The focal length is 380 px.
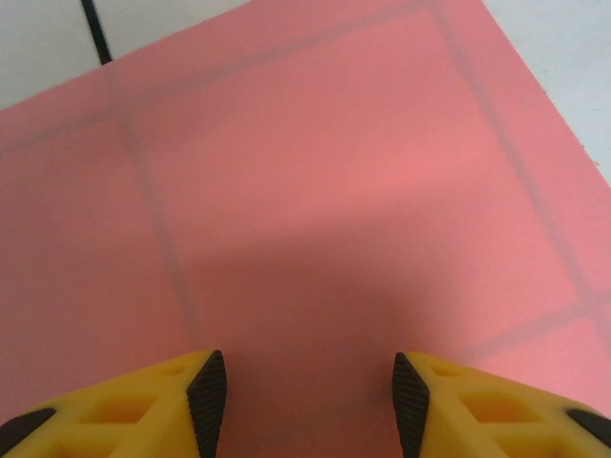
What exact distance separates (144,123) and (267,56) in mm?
41

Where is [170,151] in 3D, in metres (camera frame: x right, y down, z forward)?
(-0.038, -0.023, 0.107)

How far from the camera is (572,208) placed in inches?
4.04

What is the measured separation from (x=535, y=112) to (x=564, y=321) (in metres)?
0.059

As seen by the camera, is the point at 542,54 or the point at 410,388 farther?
the point at 542,54

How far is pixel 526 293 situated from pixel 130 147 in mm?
116

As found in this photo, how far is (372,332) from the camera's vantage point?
0.097 meters

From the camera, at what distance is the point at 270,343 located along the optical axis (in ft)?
0.317

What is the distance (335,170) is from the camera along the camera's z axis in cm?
10.5

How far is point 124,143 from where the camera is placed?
0.353 ft

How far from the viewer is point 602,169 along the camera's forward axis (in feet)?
0.344

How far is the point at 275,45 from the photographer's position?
0.370ft

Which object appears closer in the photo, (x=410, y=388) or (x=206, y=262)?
(x=410, y=388)

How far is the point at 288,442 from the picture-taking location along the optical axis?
3.63 inches

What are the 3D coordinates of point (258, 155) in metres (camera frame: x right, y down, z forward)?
(-0.013, -0.021, 0.106)

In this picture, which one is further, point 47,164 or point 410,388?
point 47,164

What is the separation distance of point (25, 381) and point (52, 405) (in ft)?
0.136

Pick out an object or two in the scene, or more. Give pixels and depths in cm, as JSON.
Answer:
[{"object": "sheet", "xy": [316, 192], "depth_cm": 10.4}]
